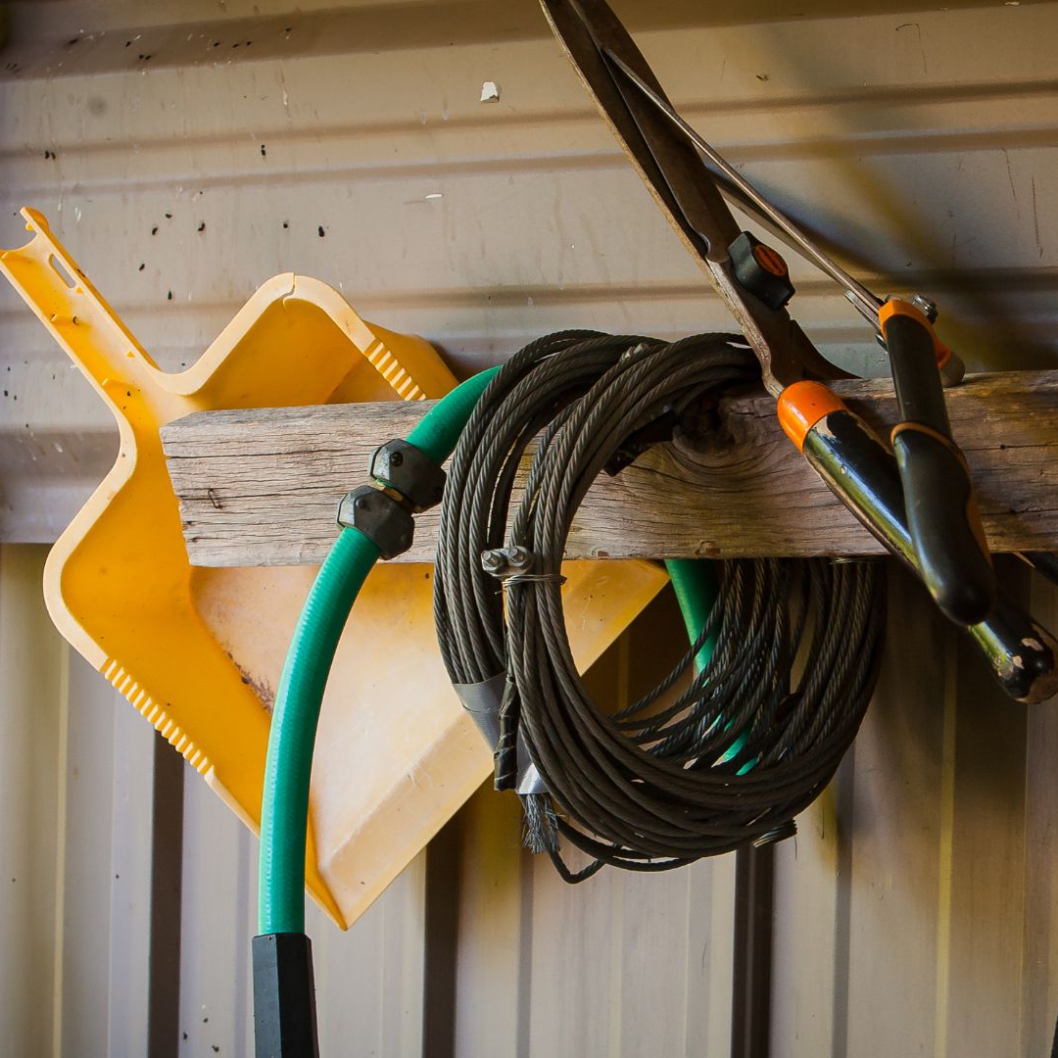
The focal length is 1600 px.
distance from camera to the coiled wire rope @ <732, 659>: 690 mm.
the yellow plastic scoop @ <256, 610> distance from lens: 836 mm.
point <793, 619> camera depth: 713 mm.
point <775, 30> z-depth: 780 mm.
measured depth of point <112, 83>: 901 mm.
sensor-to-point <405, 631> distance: 808 mm.
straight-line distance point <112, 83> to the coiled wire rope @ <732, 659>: 506 mm.
